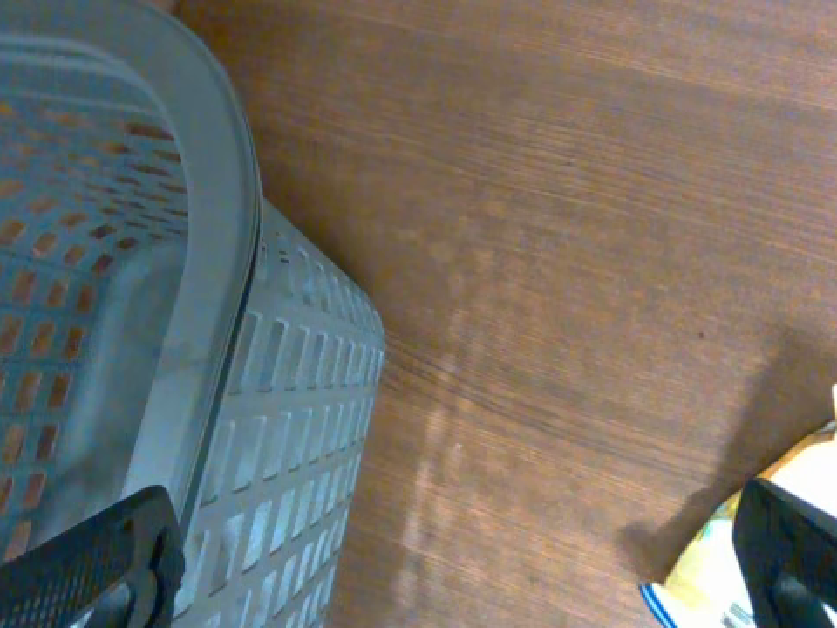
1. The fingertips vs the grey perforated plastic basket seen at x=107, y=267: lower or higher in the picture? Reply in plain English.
In the picture, the fingertips appear lower than the grey perforated plastic basket seen at x=107, y=267.
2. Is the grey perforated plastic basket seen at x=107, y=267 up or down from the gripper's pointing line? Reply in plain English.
In the gripper frame, pointing straight at the grey perforated plastic basket seen at x=107, y=267 requires the gripper to move down.
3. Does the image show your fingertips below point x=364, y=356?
Yes.
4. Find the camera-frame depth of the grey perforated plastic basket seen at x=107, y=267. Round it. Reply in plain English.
The grey perforated plastic basket lies at roughly 43 cm from the camera.
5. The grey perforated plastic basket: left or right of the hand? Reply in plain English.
Relative to the gripper, the grey perforated plastic basket is on the left.
